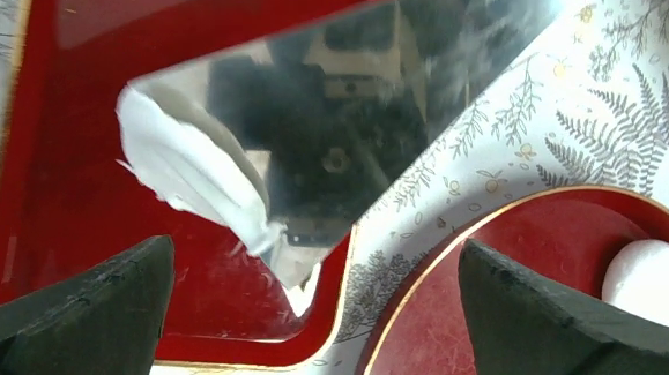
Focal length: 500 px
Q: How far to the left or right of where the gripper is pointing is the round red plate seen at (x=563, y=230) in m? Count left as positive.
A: -0.160
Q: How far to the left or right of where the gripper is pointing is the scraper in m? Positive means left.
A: -0.004
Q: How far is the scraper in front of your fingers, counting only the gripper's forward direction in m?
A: 0.025
